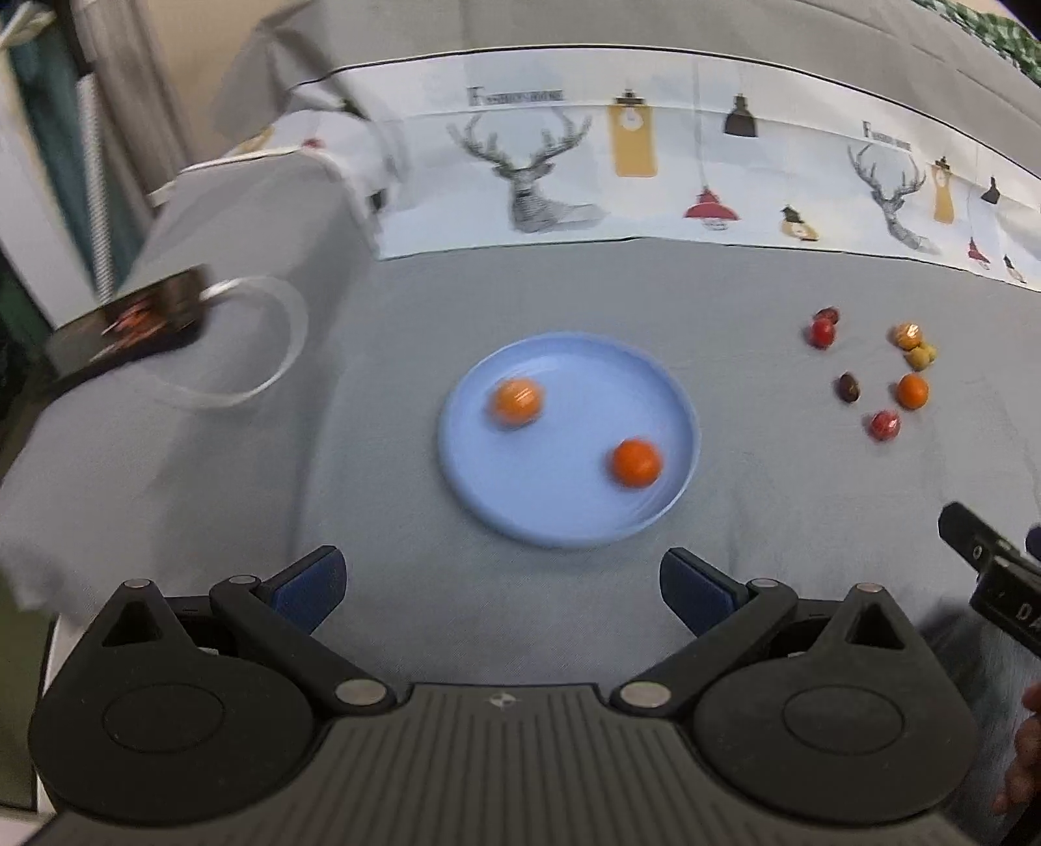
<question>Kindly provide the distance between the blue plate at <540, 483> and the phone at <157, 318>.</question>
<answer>312 millimeters.</answer>
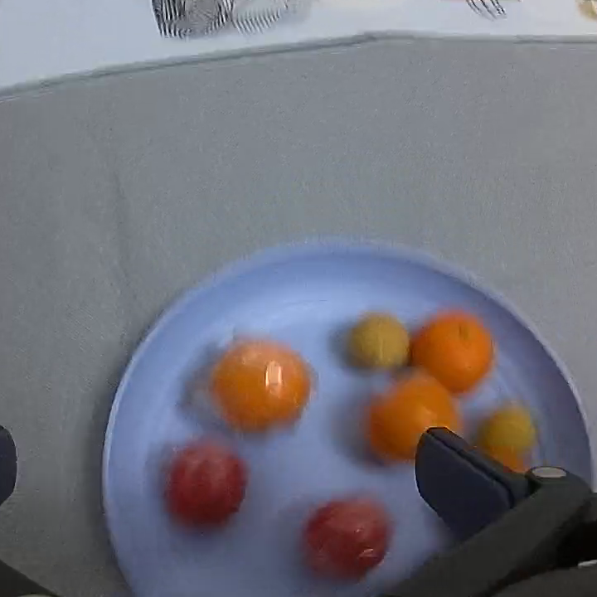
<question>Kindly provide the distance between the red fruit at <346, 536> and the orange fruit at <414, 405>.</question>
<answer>59 millimeters.</answer>
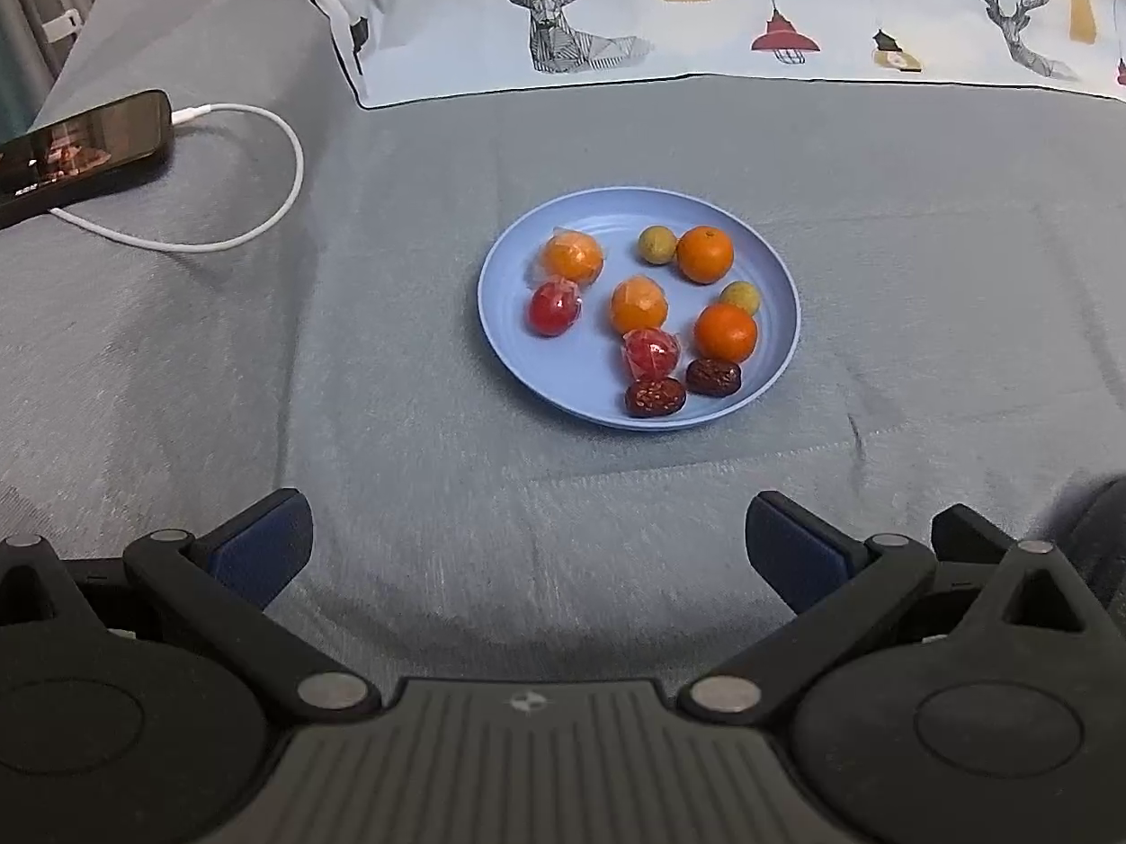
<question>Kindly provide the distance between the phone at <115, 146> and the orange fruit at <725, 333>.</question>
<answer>358 millimeters.</answer>
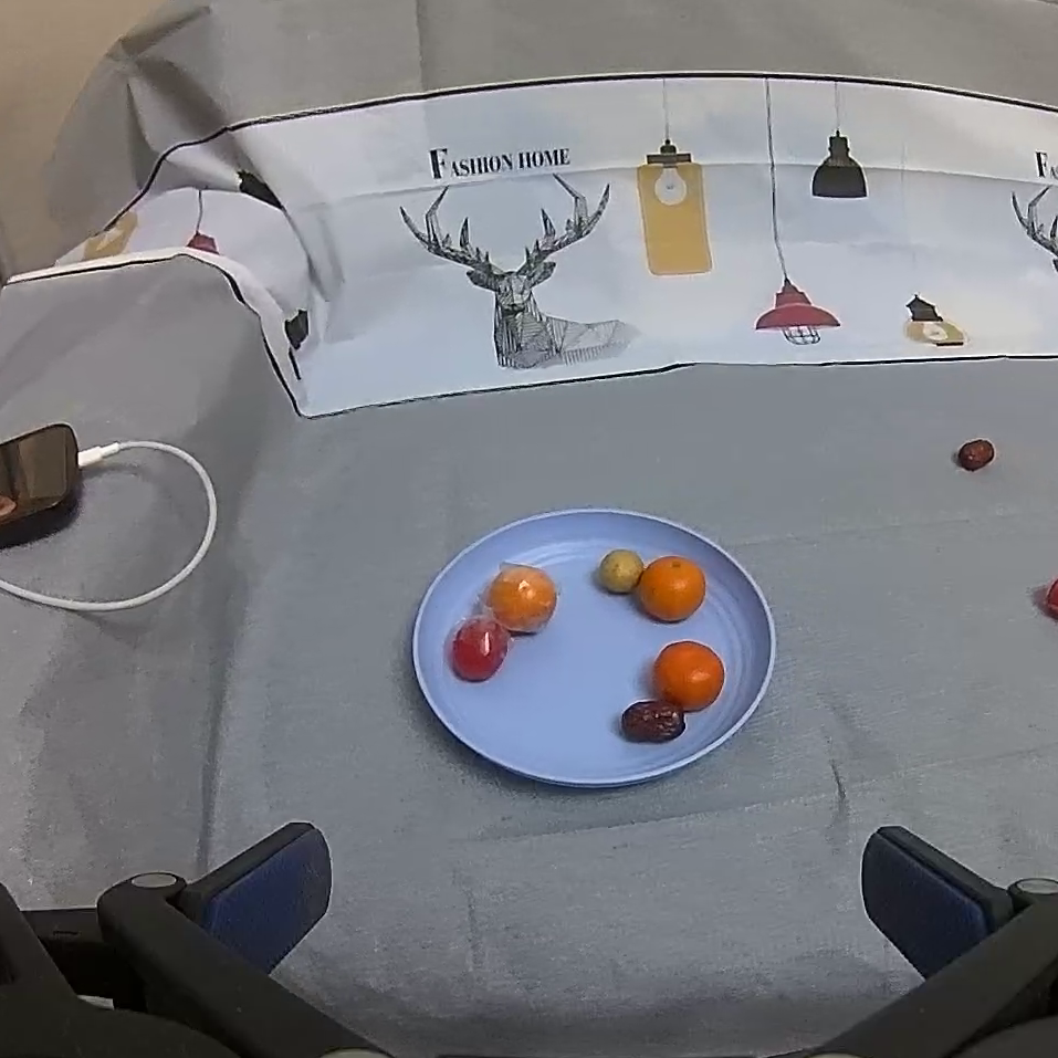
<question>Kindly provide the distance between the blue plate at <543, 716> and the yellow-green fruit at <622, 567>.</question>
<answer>107 millimeters.</answer>
